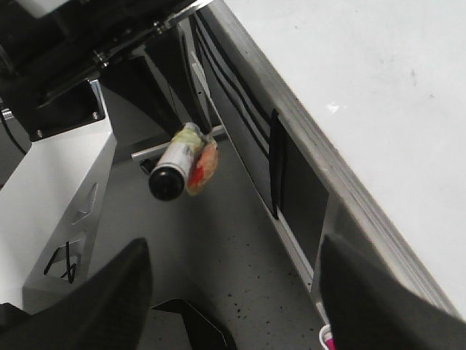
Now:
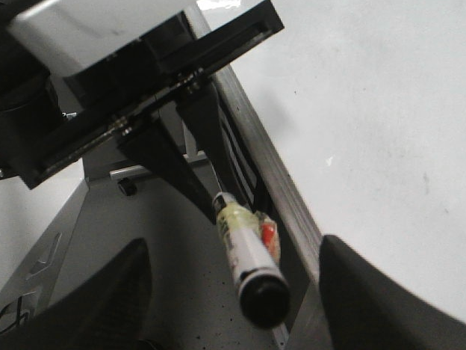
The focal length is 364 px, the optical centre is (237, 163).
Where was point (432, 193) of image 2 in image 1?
[418, 85]
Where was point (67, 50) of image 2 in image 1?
moved
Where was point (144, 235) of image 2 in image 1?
[169, 208]
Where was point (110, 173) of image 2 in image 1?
[132, 156]
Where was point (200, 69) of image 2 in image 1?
moved
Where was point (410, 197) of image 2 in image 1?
[401, 92]
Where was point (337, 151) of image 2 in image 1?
[337, 68]
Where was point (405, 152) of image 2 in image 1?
[394, 56]
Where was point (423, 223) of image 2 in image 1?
[412, 111]
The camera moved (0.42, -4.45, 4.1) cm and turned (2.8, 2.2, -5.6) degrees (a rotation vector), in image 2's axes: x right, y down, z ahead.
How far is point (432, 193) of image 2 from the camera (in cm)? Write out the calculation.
Same point in image 1: (418, 85)
Lens distortion: small
With the camera's turn undone = (418, 85) rotated by (-2.8, -2.2, 5.6) degrees = (405, 121)
Disparity in y = 121 - 193 = -72 px
Pixels from centre = 121 - 163 = -42 px
Depth = (focal length * move down - pixels from centre * move ahead) / disparity = (364 * (-4.45) - (-42) * 4.1) / (-72) = (-1619.8 - (-172.2)) / (-72) = -1447.6 / (-72) = 20.1 cm
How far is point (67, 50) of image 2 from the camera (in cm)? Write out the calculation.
Same point in image 1: it moved, so can't triangulate
Estimated depth ≈ 11.2 cm
